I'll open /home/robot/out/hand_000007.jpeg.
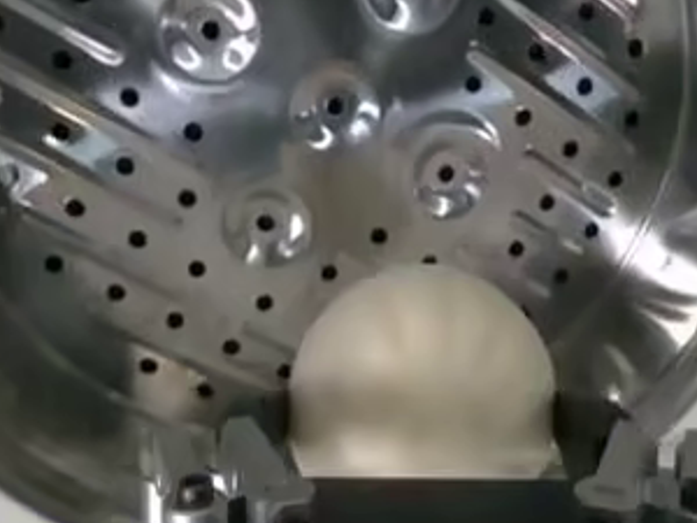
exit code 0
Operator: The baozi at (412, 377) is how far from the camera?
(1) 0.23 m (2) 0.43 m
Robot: (1) 0.23 m
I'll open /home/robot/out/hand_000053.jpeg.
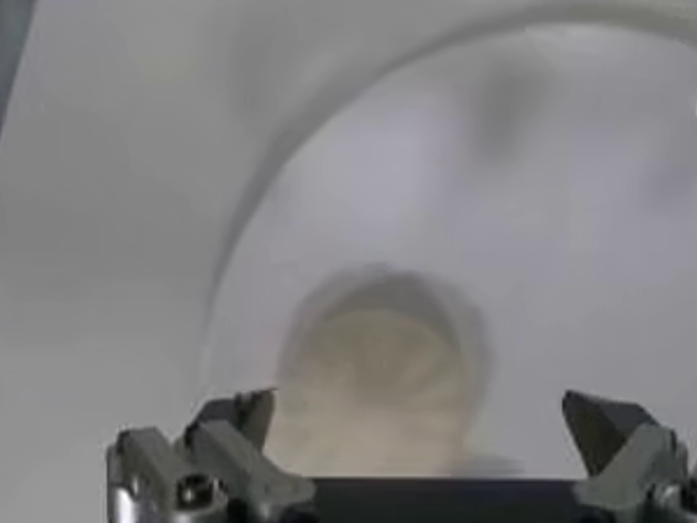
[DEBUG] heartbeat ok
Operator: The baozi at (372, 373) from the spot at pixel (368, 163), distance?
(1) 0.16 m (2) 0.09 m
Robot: (2) 0.09 m
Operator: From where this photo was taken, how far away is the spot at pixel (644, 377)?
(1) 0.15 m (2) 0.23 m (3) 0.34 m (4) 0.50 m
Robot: (3) 0.34 m
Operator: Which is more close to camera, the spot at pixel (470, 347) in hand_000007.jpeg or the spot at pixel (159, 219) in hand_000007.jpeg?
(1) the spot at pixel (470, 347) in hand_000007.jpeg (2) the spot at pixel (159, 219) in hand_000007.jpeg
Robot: (1) the spot at pixel (470, 347) in hand_000007.jpeg
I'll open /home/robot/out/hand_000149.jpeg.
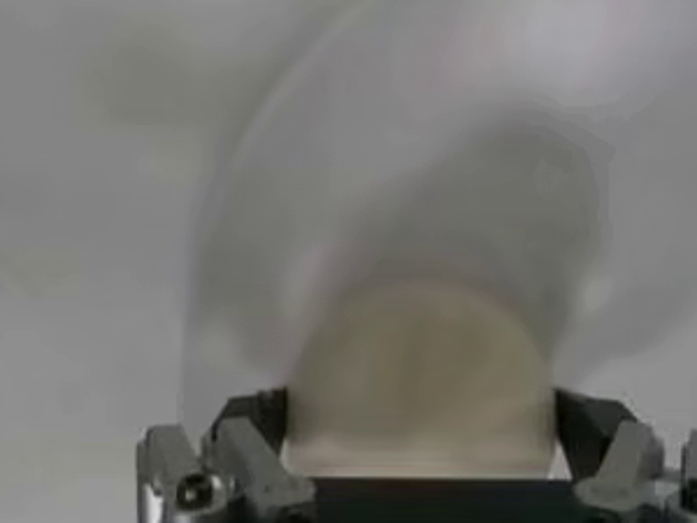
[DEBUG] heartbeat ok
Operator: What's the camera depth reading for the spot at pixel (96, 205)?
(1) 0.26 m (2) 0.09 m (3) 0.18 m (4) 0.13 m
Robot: (1) 0.26 m
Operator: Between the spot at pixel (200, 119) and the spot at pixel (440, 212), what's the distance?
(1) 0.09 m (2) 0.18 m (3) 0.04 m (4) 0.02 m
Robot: (1) 0.09 m
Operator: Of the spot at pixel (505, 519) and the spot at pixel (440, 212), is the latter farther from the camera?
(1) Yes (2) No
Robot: (1) Yes
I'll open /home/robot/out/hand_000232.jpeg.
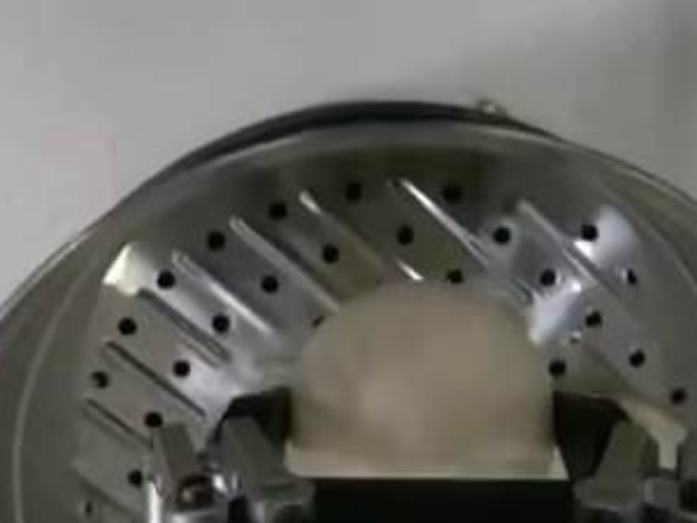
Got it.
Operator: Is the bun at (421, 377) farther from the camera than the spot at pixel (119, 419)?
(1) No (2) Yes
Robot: (1) No
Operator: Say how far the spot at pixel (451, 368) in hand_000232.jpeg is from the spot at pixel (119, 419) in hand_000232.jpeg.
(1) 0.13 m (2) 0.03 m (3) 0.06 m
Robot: (1) 0.13 m
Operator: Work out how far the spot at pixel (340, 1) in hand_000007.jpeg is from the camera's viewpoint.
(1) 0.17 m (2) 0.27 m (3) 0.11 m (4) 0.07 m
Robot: (2) 0.27 m
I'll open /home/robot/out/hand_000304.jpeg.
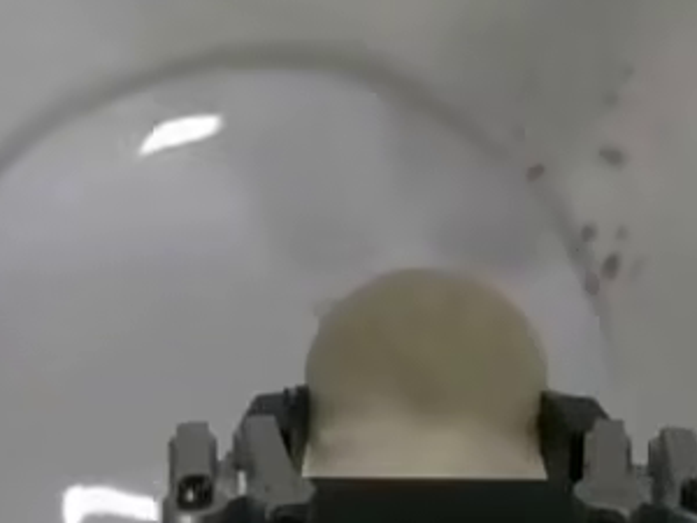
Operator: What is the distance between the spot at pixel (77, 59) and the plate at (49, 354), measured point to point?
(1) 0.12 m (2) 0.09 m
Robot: (1) 0.12 m
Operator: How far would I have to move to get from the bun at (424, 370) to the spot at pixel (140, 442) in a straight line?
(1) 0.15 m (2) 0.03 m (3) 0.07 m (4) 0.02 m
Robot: (1) 0.15 m
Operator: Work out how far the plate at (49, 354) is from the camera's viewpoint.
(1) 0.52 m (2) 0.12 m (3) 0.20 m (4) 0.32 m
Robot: (4) 0.32 m
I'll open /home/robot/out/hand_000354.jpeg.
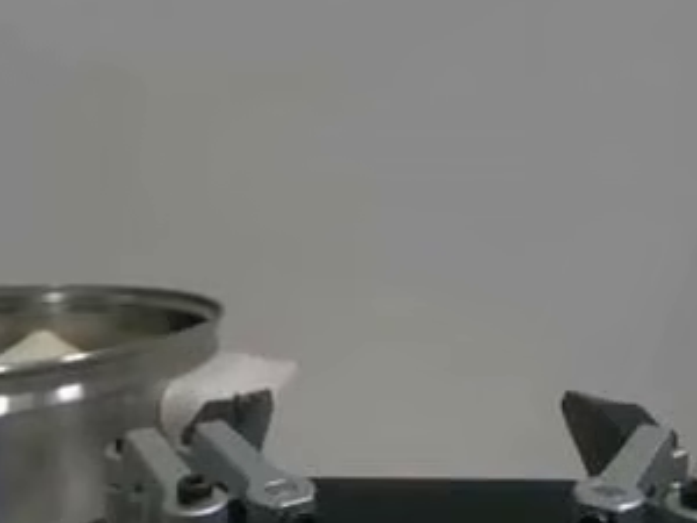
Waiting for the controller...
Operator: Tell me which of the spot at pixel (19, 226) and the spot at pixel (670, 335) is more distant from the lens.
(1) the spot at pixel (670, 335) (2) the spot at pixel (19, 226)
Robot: (2) the spot at pixel (19, 226)
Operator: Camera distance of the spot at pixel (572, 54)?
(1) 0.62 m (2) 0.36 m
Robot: (1) 0.62 m
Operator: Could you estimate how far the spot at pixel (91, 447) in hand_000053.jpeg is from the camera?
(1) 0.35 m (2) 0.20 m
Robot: (1) 0.35 m
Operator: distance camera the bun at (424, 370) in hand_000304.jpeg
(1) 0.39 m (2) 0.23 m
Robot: (2) 0.23 m
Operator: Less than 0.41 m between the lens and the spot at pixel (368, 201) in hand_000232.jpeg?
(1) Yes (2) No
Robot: (1) Yes
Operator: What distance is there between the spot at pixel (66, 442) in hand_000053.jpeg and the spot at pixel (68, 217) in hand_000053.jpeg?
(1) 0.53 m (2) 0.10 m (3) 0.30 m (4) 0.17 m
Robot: (2) 0.10 m
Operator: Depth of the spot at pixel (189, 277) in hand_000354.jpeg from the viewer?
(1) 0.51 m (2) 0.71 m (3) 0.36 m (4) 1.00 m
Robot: (2) 0.71 m
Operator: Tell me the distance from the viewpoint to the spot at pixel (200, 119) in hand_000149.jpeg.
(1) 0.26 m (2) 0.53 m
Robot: (1) 0.26 m
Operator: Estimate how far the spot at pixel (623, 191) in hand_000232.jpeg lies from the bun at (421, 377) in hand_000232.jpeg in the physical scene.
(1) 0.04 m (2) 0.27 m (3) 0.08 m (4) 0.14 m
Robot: (3) 0.08 m
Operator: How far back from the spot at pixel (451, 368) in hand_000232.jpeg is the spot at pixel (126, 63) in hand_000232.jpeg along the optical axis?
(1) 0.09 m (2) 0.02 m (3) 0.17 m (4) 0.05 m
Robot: (3) 0.17 m
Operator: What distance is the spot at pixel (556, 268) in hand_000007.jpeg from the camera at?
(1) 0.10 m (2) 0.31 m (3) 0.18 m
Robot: (2) 0.31 m
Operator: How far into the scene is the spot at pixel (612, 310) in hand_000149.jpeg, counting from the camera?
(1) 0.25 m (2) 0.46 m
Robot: (1) 0.25 m
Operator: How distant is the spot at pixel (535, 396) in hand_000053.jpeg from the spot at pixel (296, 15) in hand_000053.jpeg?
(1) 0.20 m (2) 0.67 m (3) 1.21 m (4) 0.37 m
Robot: (1) 0.20 m
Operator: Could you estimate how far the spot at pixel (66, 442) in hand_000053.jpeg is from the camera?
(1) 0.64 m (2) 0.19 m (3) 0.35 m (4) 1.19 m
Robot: (3) 0.35 m
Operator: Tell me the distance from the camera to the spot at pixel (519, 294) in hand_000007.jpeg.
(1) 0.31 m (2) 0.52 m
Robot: (1) 0.31 m
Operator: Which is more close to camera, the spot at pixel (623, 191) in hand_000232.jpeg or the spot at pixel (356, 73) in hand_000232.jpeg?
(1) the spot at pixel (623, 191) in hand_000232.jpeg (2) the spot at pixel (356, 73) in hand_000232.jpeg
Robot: (1) the spot at pixel (623, 191) in hand_000232.jpeg
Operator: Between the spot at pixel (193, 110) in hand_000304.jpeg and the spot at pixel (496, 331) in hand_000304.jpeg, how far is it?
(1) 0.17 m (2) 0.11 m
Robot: (1) 0.17 m
